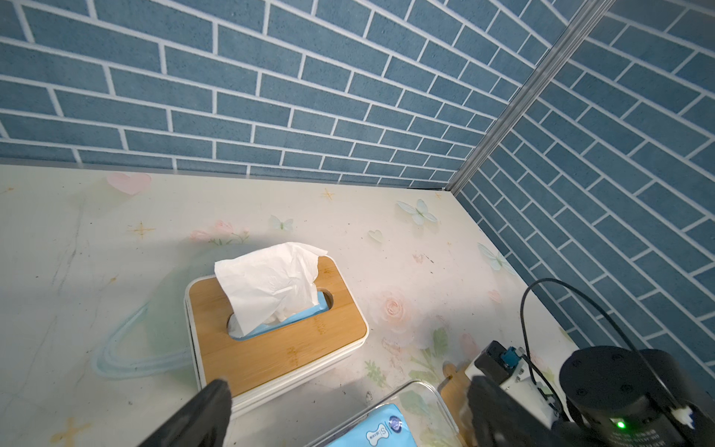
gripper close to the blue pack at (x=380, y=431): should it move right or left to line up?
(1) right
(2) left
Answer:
1
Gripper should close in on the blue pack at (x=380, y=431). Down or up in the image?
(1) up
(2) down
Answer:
2
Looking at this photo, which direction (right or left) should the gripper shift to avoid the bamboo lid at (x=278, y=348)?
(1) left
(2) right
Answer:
2
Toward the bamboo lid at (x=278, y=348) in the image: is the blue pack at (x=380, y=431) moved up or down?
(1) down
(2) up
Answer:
2
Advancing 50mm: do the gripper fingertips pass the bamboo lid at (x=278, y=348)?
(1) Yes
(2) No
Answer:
2
